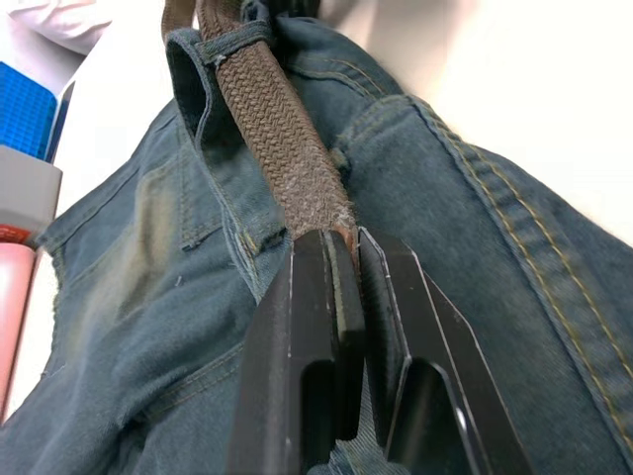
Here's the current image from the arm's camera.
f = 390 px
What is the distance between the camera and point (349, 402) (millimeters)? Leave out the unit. 66
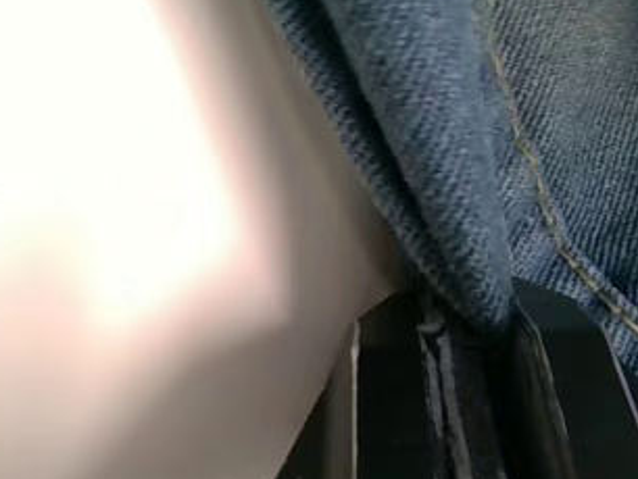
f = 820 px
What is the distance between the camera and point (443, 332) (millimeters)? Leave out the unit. 76
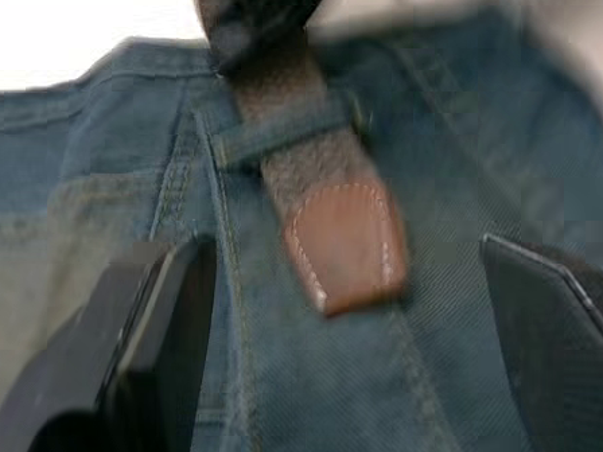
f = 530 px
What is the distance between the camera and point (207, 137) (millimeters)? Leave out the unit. 182
